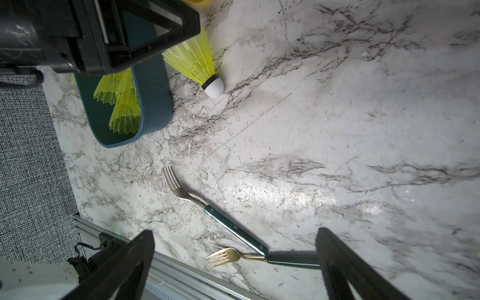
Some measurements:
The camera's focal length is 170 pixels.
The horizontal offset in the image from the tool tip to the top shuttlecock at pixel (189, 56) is 5.3 centimeters left.
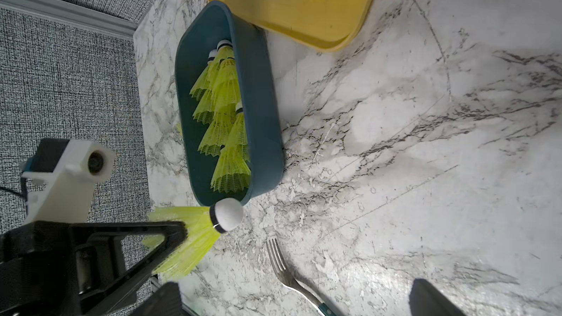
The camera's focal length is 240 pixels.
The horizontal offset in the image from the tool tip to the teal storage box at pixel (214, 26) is 11.5 centimeters left.
